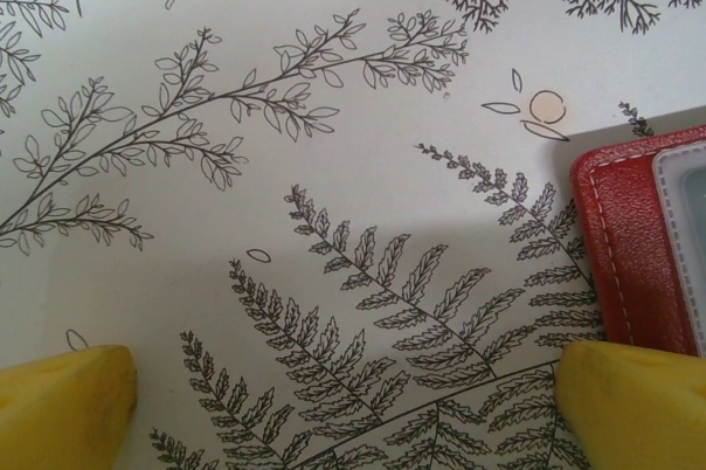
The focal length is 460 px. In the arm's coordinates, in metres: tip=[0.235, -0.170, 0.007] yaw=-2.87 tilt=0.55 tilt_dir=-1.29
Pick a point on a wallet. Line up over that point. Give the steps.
Wallet: at (618, 202)
Where the gripper would land: (359, 358)
Gap right in the image ~ 0.051 m
Gap up in the image ~ 0.030 m
Image right, in the arm's axes = (cos(yaw), sin(yaw)) = (cos(-2.87), sin(-2.87)) = (-0.963, -0.268)
Image up, in the arm's axes = (-sin(yaw), cos(yaw)) = (0.268, -0.963)
Move = gap right * image right + gap up * image up = 0.051 * (-0.963, -0.268) + 0.030 * (0.268, -0.963) = (-0.041, -0.043) m
New position = tip + move = (0.235, -0.170) + (-0.041, -0.043) = (0.194, -0.213) m
Length of the move = sqrt((-0.041)**2 + (-0.043)**2) = 0.059 m
Lined up to begin with (within 0.02 m)? 0.059 >= 0.02, so no
